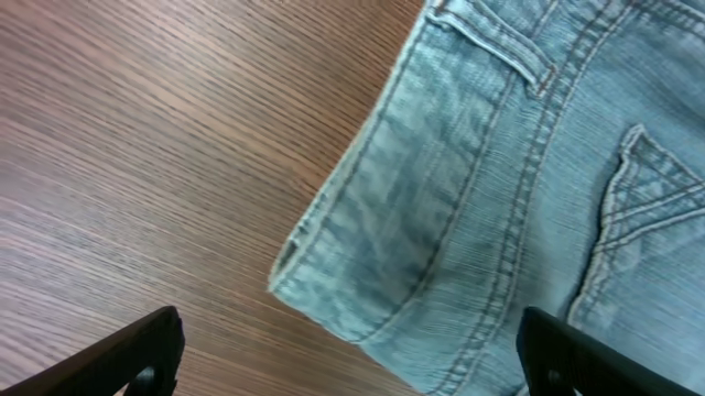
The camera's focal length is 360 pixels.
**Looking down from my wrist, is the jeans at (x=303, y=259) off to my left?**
Yes.

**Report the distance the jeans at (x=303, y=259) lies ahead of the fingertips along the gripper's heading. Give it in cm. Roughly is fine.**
Around 2 cm.

